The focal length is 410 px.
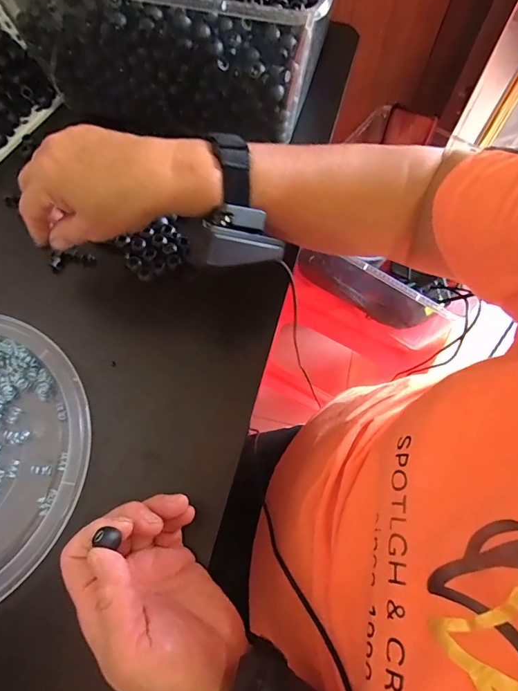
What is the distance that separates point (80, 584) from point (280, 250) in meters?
0.259

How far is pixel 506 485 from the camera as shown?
18.6 cm

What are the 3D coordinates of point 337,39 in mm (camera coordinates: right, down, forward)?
(91, -355, 501)

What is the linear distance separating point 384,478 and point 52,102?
0.517 meters

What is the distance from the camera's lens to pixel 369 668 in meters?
0.208

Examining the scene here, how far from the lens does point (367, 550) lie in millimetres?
243

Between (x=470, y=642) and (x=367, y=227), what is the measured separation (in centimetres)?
27.2

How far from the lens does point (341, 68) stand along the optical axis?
1.611 feet

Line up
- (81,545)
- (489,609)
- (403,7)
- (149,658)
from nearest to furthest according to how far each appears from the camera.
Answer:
1. (489,609)
2. (149,658)
3. (81,545)
4. (403,7)

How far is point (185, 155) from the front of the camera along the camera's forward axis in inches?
11.20

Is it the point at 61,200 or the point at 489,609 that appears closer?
the point at 489,609

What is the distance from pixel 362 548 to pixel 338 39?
0.546 m

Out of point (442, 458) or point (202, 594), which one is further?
point (202, 594)

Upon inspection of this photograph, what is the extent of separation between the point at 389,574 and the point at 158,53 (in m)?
0.434

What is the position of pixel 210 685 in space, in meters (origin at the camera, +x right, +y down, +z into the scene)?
(-0.026, 0.181, 0.208)

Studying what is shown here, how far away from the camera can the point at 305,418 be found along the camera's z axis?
1042 millimetres

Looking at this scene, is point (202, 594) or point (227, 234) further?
point (227, 234)

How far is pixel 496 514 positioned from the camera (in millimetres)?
184

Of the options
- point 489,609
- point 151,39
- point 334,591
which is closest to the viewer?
point 489,609

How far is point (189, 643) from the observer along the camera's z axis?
21.0 centimetres

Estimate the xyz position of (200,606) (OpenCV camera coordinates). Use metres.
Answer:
(-0.036, 0.161, 0.243)

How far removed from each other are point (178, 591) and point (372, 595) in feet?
0.381

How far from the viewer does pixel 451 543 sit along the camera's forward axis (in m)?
0.194
